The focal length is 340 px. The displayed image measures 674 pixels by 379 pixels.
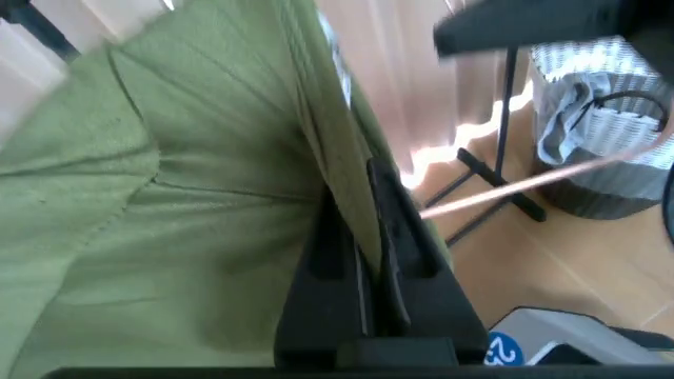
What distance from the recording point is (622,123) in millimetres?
789

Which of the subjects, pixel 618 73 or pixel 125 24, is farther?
pixel 618 73

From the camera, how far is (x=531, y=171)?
4.072 feet

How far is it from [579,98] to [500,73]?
0.490 m

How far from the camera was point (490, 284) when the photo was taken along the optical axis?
1.102 meters

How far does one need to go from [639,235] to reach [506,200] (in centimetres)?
38.5

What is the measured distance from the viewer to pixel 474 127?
1.385 meters

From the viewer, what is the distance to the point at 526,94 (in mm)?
1292

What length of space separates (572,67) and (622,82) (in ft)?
0.488

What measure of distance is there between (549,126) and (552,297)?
52.8cm

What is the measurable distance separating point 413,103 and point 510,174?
471mm

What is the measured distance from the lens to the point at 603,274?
3.362 feet

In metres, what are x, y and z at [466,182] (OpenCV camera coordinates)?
(0.497, -0.026, 1.306)

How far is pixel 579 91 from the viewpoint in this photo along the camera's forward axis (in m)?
0.772

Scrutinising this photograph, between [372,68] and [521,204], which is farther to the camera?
[521,204]

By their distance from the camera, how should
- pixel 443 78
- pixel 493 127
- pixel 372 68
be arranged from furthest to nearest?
pixel 493 127 → pixel 443 78 → pixel 372 68

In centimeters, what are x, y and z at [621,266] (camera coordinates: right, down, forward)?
(85.8, 23.1, 102.3)

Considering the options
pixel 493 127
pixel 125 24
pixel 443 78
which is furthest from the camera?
pixel 493 127

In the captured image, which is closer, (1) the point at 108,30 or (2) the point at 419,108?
(1) the point at 108,30

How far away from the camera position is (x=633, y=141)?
0.807m

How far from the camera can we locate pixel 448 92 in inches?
45.70

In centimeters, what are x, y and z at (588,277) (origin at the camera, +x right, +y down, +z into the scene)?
(76.3, 26.5, 103.1)

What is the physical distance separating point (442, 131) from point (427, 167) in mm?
162
